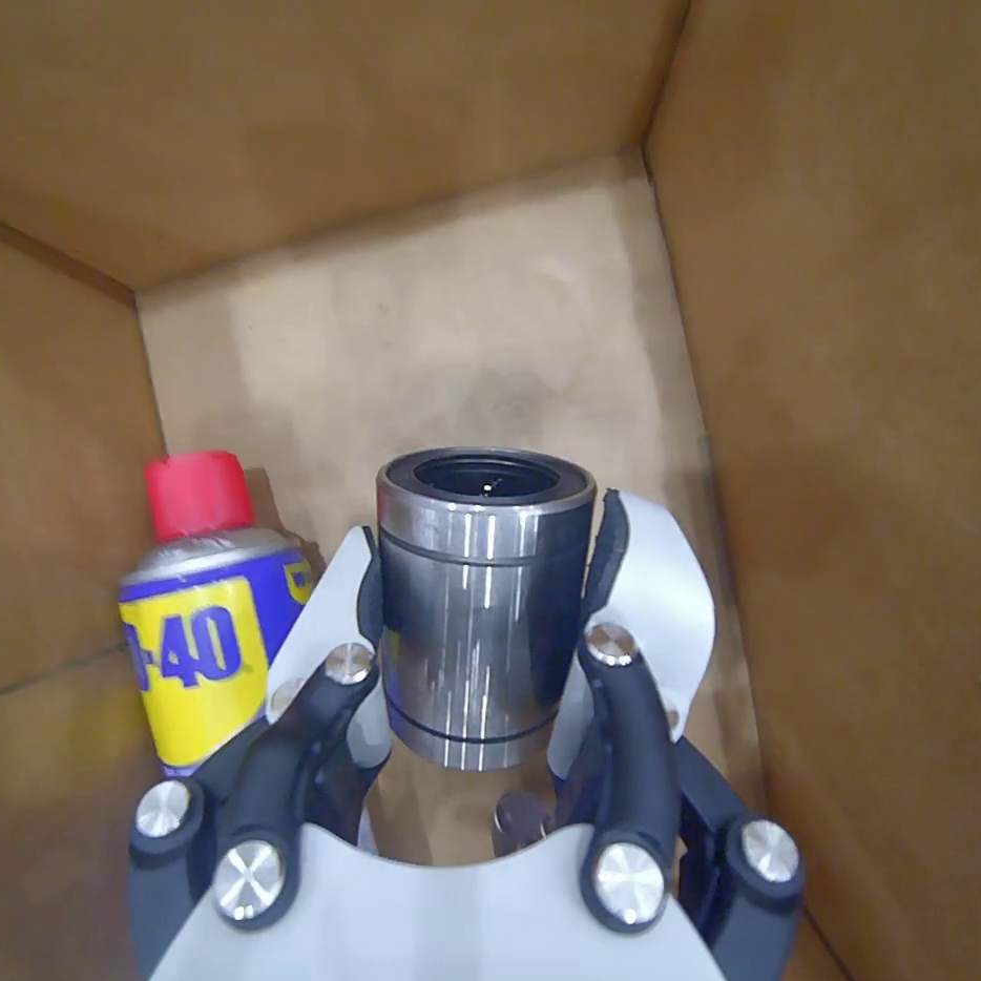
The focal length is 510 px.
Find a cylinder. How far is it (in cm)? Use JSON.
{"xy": [485, 537], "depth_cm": 9.8}
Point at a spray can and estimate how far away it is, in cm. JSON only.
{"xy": [210, 606], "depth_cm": 15.4}
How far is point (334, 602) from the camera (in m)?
0.10
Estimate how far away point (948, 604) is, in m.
0.09
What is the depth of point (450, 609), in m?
0.10
